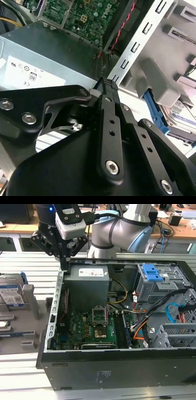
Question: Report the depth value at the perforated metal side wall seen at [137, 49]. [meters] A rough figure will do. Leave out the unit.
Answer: 0.18

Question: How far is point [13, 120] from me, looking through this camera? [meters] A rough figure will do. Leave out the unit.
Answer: 0.07

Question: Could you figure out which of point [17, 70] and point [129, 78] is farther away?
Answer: point [129, 78]

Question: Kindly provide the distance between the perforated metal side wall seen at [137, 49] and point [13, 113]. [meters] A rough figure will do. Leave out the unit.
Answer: 0.15

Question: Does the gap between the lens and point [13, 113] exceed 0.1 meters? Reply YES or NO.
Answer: NO

